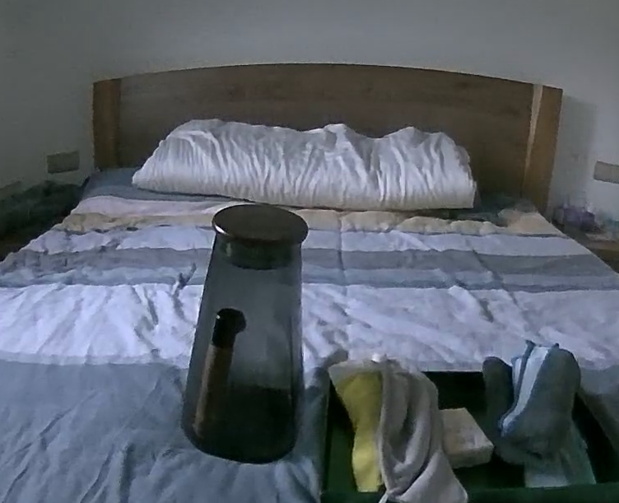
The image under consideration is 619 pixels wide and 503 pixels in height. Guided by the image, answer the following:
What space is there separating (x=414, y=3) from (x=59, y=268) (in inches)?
60.88

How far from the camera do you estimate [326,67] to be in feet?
6.08

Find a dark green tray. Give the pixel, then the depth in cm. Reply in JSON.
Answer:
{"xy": [524, 501], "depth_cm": 39.1}

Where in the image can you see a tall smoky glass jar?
(248, 341)

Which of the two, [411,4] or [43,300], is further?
[411,4]

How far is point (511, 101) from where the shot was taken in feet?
6.02

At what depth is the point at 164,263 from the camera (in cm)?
113.4

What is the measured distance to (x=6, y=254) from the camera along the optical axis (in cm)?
175.2

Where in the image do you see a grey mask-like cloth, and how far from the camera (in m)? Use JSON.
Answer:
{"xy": [421, 448], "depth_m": 0.425}

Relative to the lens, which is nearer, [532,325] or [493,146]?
[532,325]

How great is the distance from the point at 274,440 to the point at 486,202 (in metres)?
1.37

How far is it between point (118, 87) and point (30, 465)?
5.781 ft

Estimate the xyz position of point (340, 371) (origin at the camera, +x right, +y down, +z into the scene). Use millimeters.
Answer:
(35, 137, 581)

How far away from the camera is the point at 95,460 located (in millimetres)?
480

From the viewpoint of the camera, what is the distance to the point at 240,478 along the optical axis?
460 millimetres

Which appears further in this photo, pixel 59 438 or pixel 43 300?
pixel 43 300

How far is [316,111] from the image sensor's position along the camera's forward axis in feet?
6.21

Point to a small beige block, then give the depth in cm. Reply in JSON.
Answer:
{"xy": [467, 440], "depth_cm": 46.8}

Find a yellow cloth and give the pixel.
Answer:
(364, 423)

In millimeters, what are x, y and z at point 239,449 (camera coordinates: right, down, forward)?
(-75, 194, 494)

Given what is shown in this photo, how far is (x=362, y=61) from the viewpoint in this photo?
75.07 inches

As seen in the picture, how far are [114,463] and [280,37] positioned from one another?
176.7cm
